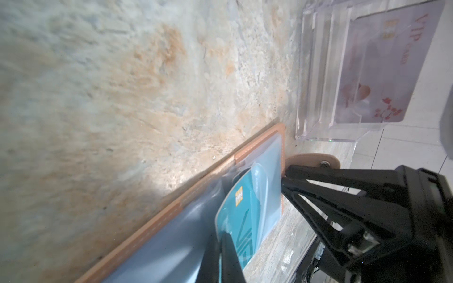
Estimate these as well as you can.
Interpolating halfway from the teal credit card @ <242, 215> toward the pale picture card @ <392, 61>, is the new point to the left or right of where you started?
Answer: right
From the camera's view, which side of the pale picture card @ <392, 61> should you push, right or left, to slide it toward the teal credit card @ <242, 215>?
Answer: right
